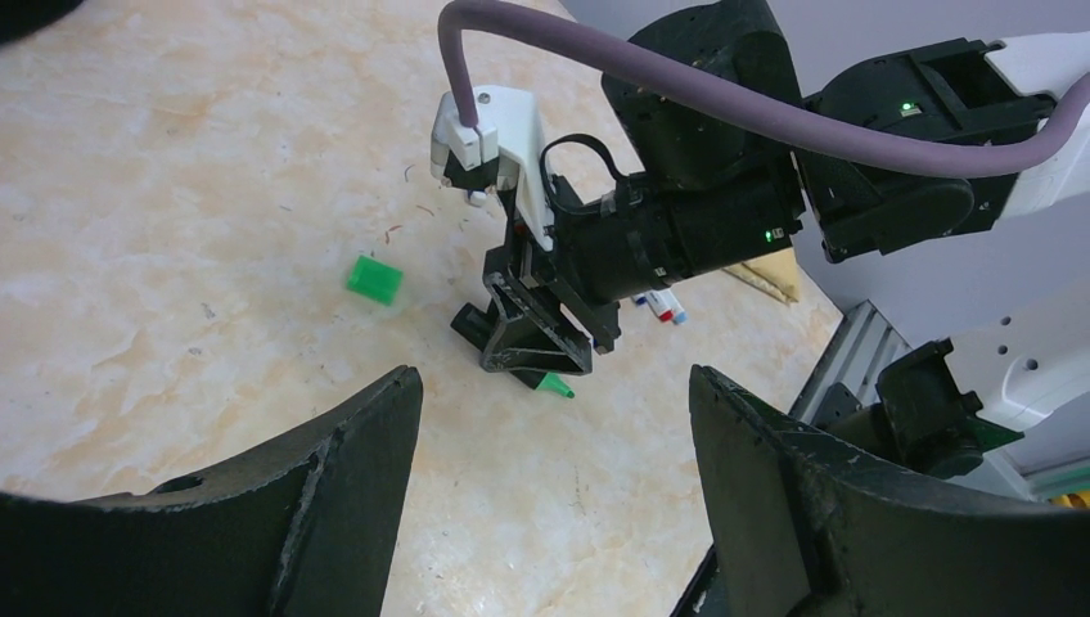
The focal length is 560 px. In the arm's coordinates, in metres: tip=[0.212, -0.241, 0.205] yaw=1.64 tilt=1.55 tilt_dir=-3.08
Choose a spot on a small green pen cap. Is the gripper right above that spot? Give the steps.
Small green pen cap: pixel (375, 279)
Spot straight below the gripper: (377, 557)
Gap right in the picture ≈ -0.038 m
Gap up in the picture ≈ 0.162 m
Picture right, in the arm's axes = (cos(yaw), sin(yaw)) = (cos(1.64), sin(1.64)) = (-0.069, 0.998)
Picture up, in the arm's axes = (-sin(yaw), cos(yaw)) = (-0.998, -0.069)
Move = gap right × picture right + gap up × picture up = -0.038 × (-0.069, 0.998) + 0.162 × (-0.998, -0.069) = (-0.159, -0.049) m
New position = tip + move = (0.212, -0.241) + (-0.159, -0.049) = (0.053, -0.290) m
Length of the move = √((-0.159)² + (-0.049)²) = 0.166 m
Lined up (within 0.02 m)? 0.166 ≥ 0.02, so no
